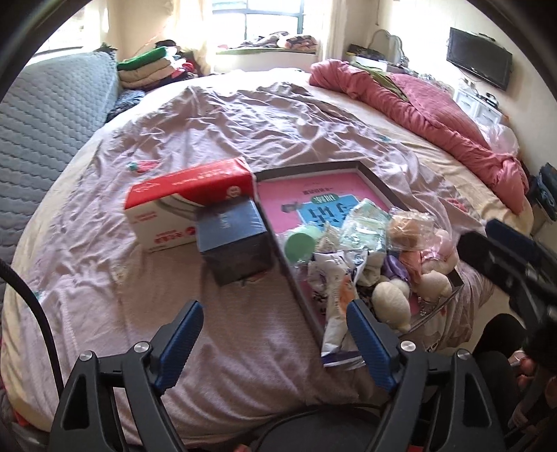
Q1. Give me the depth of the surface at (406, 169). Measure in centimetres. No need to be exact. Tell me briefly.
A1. Somewhere near 43cm.

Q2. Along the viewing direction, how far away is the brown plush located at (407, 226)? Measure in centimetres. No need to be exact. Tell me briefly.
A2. It's about 22cm away.

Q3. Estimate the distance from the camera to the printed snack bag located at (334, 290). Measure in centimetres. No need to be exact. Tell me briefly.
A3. Roughly 18cm.

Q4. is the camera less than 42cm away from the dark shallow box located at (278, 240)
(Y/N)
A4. Y

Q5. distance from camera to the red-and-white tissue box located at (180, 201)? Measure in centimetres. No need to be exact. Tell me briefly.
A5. 25cm.

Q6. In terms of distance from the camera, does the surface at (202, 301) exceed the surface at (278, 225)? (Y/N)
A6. N

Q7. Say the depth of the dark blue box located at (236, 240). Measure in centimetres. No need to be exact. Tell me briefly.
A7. Roughly 22cm.

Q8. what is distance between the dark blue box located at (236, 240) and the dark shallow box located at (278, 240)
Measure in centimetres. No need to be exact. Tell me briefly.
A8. approx 5cm

